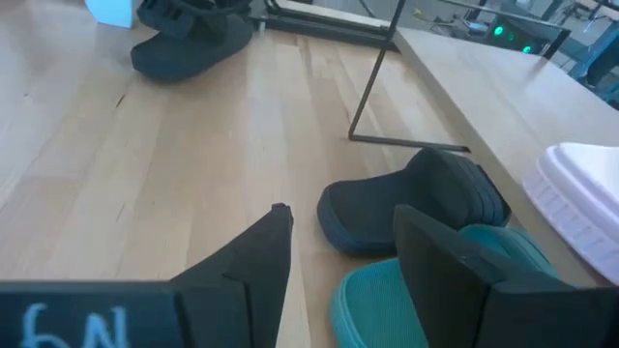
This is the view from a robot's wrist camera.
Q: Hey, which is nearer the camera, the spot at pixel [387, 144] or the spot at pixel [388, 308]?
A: I'd say the spot at pixel [388, 308].
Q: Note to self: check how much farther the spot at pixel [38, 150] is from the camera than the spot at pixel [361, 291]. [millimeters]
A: The spot at pixel [38, 150] is 38 mm farther back.
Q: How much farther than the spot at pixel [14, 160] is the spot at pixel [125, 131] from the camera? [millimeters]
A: Around 57 mm, I think.
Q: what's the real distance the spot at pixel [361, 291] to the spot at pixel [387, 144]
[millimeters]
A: About 233 mm, straight-line.
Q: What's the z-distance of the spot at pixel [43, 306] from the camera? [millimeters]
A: That's 35 mm.
